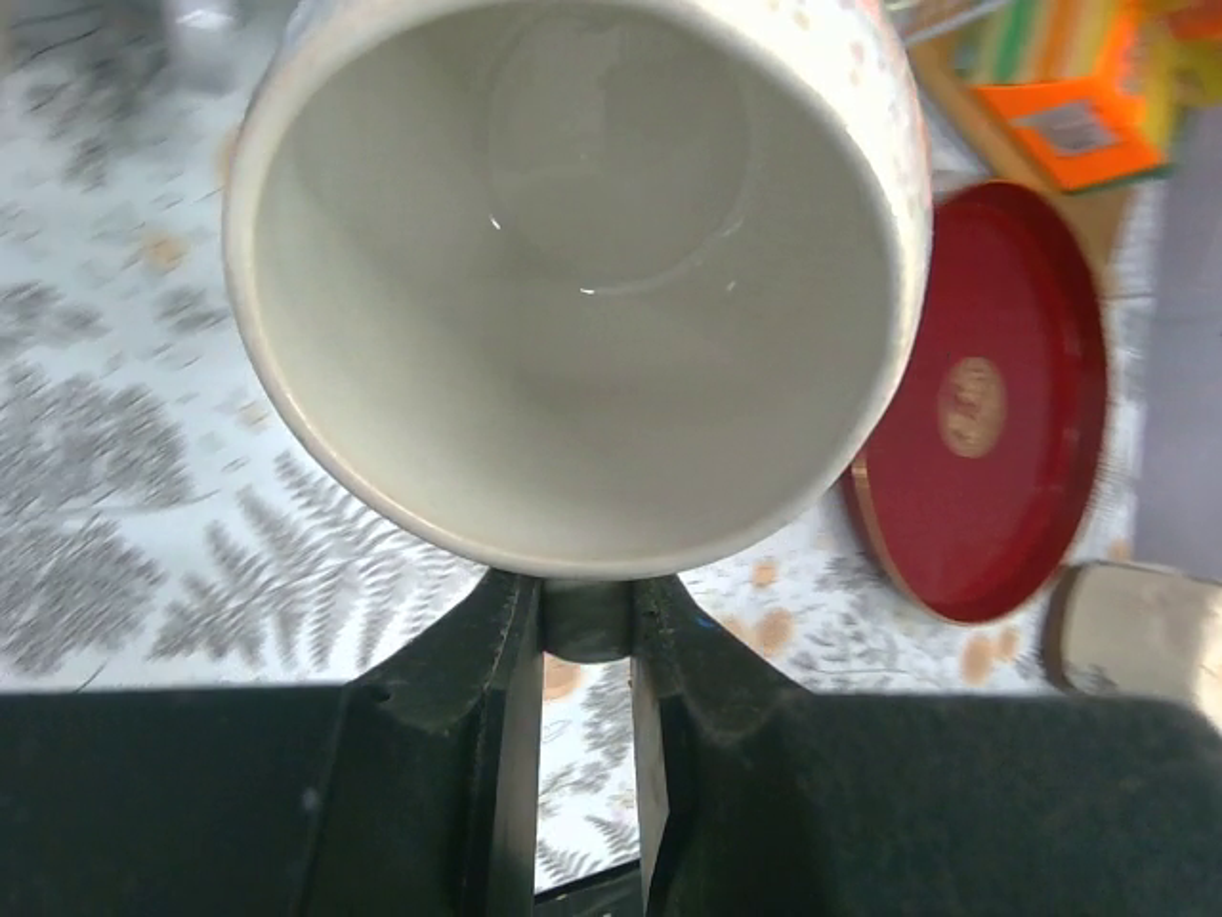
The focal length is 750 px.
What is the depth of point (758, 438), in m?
0.105
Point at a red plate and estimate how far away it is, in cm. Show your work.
Position in the image: (974, 476)
Endpoints: (929, 607), (1059, 218)
Apparent span = sqrt((1059 - 929)^2 + (607 - 218)^2) = 410 px
True span: about 29.2 cm
Distance = focal length * true span / apparent span = 750 * 29.2 / 410 = 53.4 cm
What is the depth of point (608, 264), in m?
0.138
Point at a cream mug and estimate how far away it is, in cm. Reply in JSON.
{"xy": [575, 262], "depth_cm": 13.8}
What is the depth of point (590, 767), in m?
0.388
